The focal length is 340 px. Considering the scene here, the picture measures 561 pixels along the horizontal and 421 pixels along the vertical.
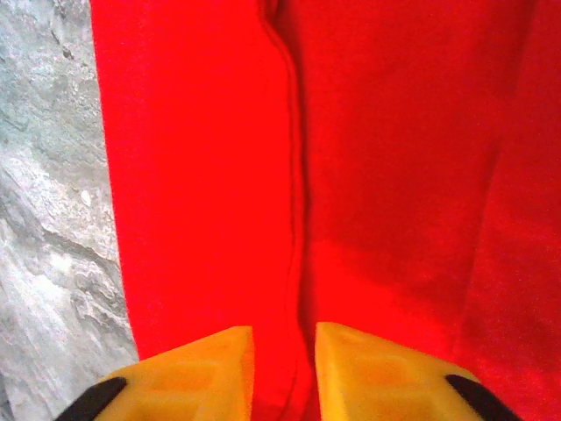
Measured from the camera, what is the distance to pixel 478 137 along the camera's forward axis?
86 mm

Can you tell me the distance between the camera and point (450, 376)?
0.06 m

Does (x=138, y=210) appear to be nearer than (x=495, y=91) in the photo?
No

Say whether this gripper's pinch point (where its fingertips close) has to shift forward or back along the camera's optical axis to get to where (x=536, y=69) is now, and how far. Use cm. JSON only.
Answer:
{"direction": "back", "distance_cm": 1.8}

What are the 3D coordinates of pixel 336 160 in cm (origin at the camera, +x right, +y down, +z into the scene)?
(1.7, -1.6, 10.8)

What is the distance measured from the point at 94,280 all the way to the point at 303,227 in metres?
0.18

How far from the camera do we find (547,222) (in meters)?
0.08

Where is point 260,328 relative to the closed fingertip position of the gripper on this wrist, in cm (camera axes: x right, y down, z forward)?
(-1.0, 1.3, 4.8)

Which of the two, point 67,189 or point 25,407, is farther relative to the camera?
point 25,407

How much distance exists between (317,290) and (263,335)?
0.117ft

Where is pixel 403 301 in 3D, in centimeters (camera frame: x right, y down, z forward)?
(3.8, 2.8, 10.6)

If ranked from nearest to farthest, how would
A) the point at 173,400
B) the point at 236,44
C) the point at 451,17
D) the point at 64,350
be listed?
the point at 173,400
the point at 451,17
the point at 236,44
the point at 64,350

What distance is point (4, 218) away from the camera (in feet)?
1.02

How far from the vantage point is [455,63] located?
0.08 metres

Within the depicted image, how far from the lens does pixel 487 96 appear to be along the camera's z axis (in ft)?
0.27

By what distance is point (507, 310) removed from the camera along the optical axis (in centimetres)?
8.8

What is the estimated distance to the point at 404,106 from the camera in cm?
9.3

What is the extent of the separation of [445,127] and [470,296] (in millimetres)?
47

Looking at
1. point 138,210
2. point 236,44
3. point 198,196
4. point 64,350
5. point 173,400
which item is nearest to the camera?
point 173,400

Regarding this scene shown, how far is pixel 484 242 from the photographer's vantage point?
0.294 ft

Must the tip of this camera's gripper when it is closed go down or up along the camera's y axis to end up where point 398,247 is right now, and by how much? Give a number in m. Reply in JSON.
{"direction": "up", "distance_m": 0.024}

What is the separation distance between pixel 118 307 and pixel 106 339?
0.143 feet

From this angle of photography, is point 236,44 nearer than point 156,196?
Yes

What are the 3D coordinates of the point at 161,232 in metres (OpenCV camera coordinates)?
(-0.057, 0.010, 0.161)

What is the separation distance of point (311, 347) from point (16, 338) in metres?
0.41

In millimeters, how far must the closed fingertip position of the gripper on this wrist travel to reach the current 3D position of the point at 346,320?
34

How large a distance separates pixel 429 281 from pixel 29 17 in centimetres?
25.4
